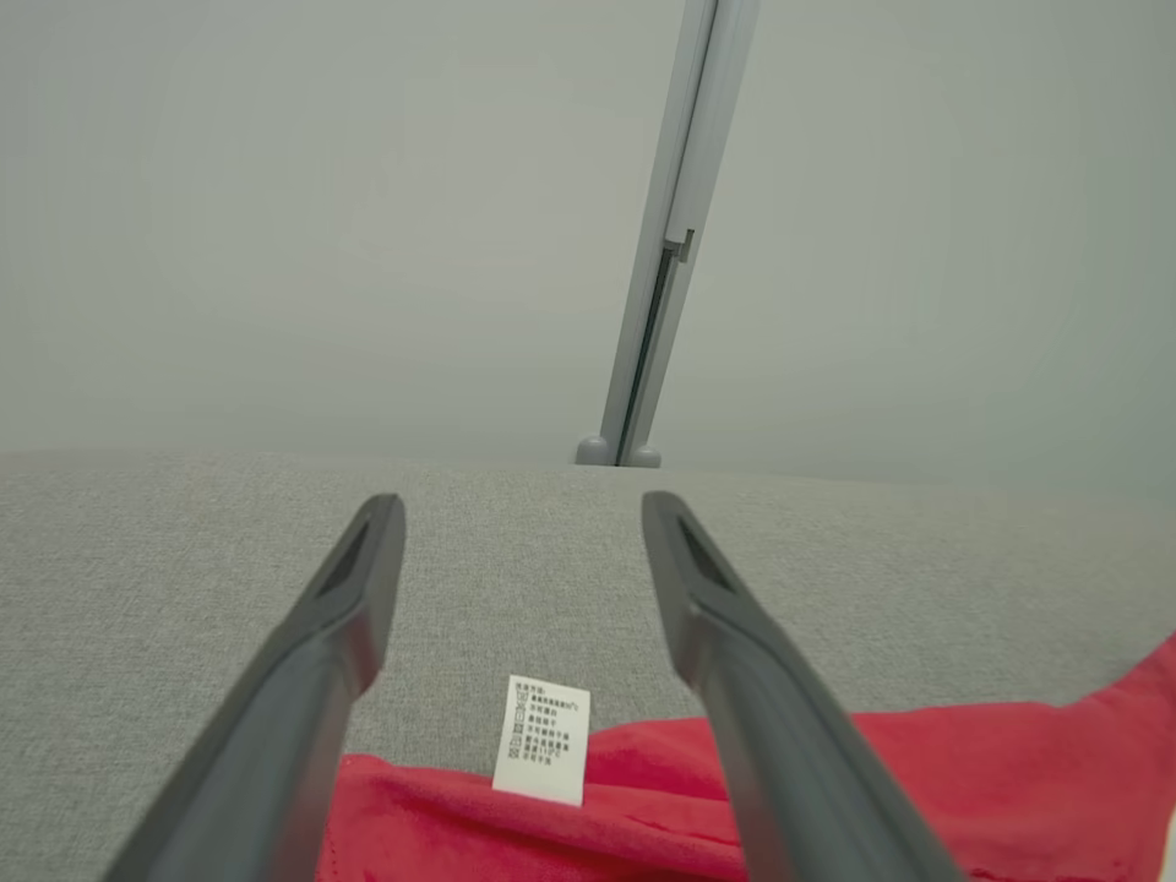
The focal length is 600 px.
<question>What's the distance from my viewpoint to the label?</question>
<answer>about 17.6 centimeters</answer>
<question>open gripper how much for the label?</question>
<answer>about 2.6 centimeters</answer>
